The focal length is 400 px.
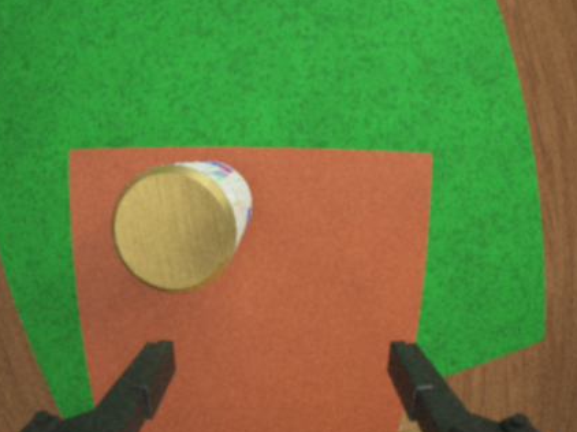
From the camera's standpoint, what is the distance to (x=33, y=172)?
0.992 feet

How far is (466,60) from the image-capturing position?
0.299 meters

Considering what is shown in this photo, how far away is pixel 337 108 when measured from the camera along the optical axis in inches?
11.93

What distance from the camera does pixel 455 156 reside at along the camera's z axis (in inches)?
12.24

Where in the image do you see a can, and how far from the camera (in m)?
(181, 224), 0.189 m

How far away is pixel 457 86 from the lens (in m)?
0.303

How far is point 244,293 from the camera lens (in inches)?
12.65

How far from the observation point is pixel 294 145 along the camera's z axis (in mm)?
306

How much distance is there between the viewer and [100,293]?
1.045ft
